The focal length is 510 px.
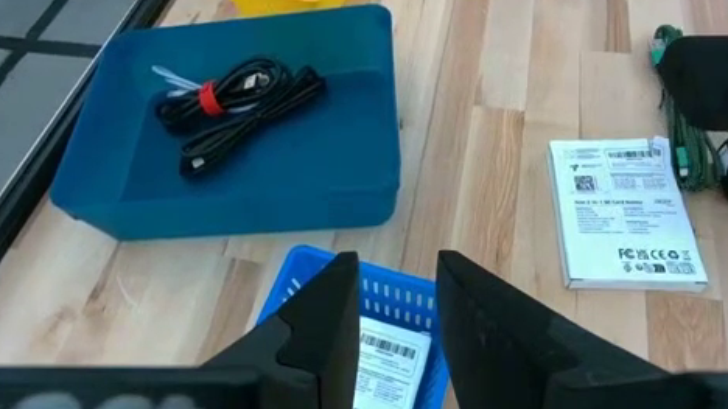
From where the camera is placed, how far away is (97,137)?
0.408 meters

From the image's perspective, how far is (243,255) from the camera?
0.391 meters

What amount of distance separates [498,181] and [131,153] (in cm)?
32.3

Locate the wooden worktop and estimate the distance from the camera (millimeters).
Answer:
(478, 89), 452 millimeters

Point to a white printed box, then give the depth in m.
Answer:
[627,210], 0.357 m

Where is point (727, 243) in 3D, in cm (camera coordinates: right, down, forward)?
(25.3, 2.7, 35.3)

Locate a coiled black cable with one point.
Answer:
(243,104)

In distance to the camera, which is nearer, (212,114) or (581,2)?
(212,114)

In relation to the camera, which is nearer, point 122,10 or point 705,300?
point 705,300

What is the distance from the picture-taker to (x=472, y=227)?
38.2 centimetres

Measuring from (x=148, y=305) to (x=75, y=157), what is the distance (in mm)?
127

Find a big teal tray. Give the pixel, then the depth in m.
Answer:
[129,174], 0.443 m

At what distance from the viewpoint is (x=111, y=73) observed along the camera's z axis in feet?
1.430

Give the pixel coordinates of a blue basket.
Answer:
(297, 280)

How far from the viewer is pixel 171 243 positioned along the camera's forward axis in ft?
1.325

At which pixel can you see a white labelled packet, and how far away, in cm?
(381, 370), 29.4 cm

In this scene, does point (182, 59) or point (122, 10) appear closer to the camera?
point (182, 59)

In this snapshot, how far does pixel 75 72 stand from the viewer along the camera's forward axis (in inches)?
73.66

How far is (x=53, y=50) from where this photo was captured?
1.961 m

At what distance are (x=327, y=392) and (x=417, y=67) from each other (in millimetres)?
444

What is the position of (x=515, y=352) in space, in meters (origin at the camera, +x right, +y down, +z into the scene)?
(0.020, 0.020, 0.069)

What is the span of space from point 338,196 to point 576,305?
0.177 metres

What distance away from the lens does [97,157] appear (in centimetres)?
40.5
